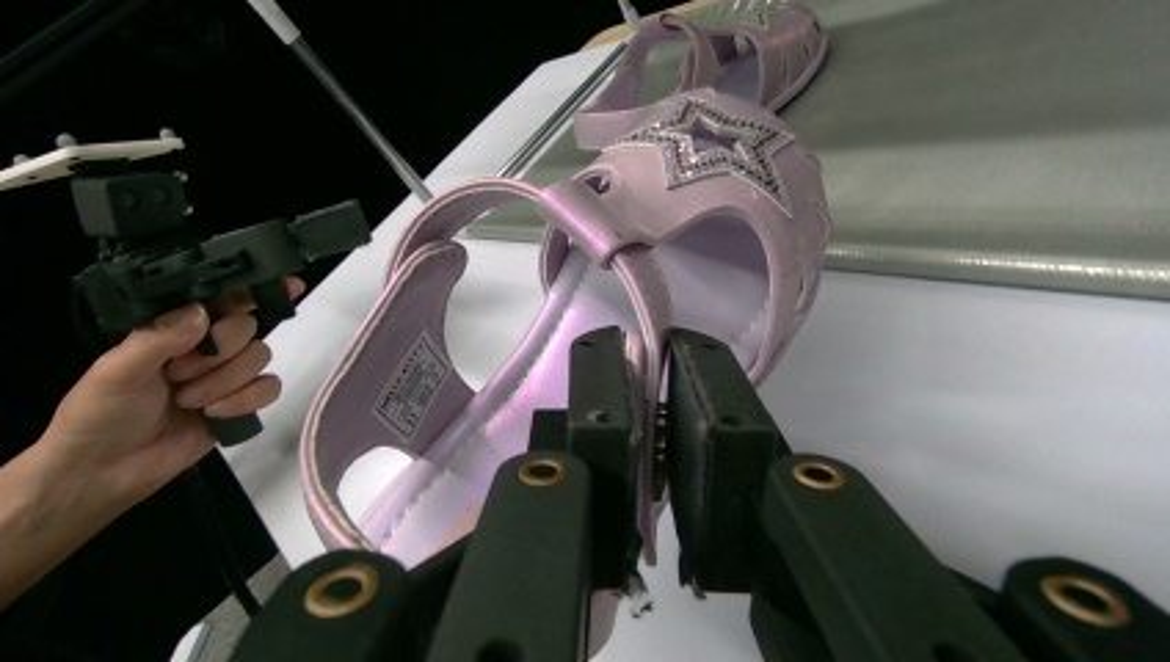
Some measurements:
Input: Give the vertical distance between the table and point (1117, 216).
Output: about 0mm
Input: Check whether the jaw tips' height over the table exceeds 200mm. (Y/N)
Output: N
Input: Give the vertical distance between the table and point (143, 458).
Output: about 65mm
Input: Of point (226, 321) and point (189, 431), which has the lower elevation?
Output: point (189, 431)
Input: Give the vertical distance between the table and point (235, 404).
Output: about 54mm
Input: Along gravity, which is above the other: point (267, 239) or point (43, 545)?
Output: point (267, 239)
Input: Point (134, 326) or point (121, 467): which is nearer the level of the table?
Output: point (121, 467)
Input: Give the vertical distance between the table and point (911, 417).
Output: about 0mm
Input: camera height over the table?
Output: about 166mm
